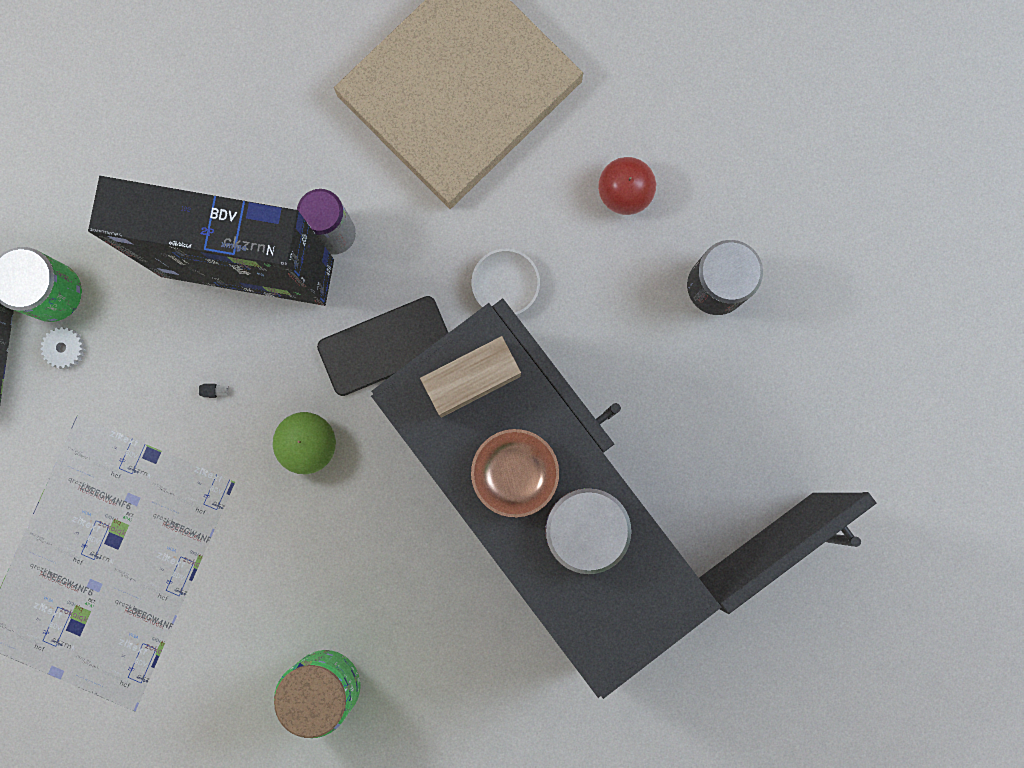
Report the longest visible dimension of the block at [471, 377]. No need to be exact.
0.1 m
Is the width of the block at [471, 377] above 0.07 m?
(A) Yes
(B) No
B
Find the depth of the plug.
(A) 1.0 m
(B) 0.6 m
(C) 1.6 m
C
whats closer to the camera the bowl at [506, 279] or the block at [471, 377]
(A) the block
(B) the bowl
A
